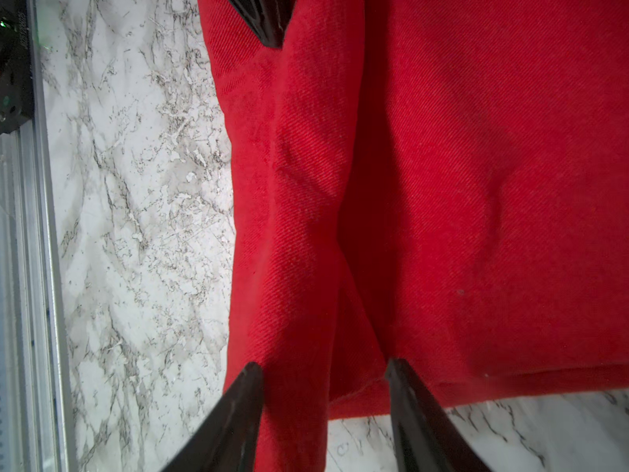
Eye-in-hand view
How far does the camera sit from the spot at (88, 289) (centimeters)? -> roughly 25.3cm
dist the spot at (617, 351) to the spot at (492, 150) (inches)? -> roughly 3.5in
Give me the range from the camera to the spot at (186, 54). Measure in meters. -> roughly 0.227m
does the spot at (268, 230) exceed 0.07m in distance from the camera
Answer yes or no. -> yes
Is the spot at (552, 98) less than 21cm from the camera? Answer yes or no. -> yes
